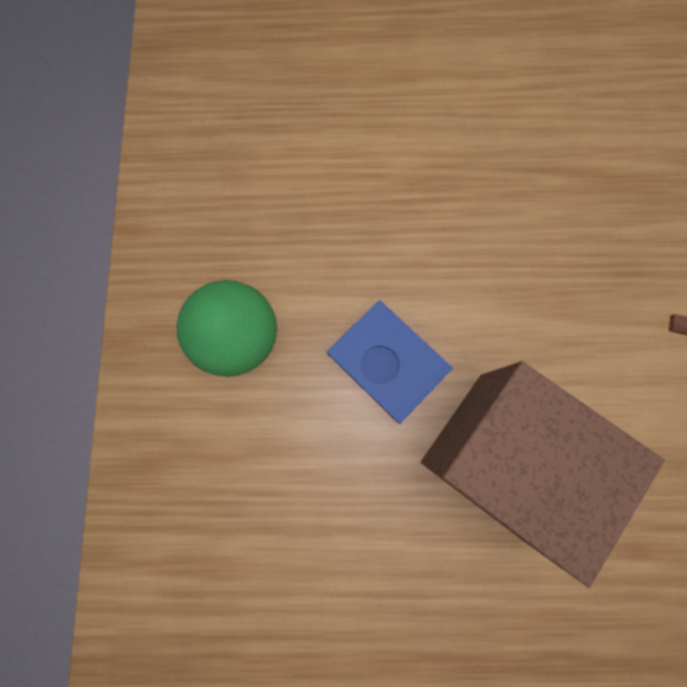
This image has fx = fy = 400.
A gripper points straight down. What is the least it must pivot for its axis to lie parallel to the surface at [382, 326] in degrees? 90 deg
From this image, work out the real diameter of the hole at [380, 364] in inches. 1 inch
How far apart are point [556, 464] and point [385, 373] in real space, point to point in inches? 5 inches
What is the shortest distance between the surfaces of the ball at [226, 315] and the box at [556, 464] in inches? 5 inches
